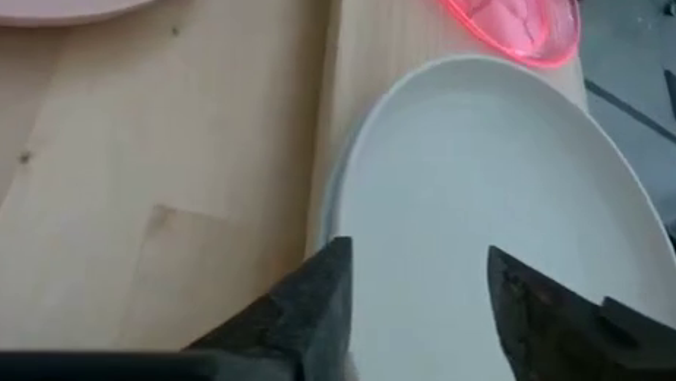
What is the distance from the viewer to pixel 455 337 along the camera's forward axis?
0.180 metres

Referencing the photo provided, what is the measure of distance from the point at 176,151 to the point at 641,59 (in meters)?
3.041

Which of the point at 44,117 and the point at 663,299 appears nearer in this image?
the point at 44,117

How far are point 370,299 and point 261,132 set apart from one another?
0.333ft

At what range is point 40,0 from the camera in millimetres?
185

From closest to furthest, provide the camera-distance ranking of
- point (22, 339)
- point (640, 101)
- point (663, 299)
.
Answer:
point (22, 339) < point (663, 299) < point (640, 101)

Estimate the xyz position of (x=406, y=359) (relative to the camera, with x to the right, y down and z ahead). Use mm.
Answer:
(23, 57, 162)

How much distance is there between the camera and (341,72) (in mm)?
201

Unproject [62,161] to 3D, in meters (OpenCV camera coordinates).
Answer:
(-0.099, -0.011, 0.177)

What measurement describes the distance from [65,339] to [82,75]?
3.85 inches

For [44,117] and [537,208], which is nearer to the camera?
[44,117]

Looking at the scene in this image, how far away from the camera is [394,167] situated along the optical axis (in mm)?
181

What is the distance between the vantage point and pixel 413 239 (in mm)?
179

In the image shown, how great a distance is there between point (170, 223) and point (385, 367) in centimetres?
9.9

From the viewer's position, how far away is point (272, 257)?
20.7cm

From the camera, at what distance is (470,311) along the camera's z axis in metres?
0.187

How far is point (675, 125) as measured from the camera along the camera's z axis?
251.5cm

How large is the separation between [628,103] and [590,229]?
250.7 centimetres

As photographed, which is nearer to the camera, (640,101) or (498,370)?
(498,370)

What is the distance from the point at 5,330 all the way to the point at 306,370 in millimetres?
135

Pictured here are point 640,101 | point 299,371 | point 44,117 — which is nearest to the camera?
point 299,371

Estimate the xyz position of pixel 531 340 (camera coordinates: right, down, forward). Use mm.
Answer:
(33, 25, 79)

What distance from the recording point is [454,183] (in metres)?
0.202
